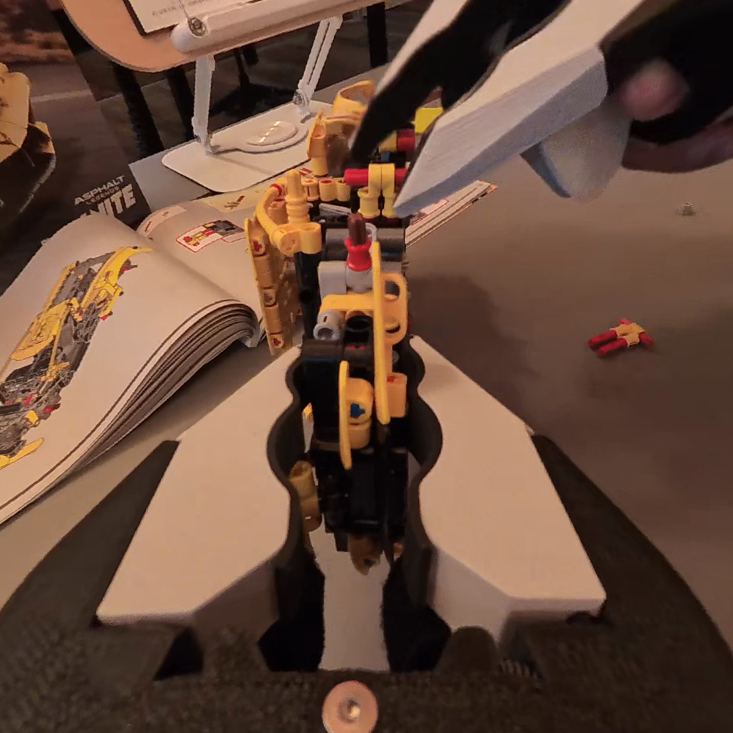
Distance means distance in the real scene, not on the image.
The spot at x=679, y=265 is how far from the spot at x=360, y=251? 28.5cm.
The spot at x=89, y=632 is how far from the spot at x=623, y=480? 21.9cm.
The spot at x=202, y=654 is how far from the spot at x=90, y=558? 2.3cm.
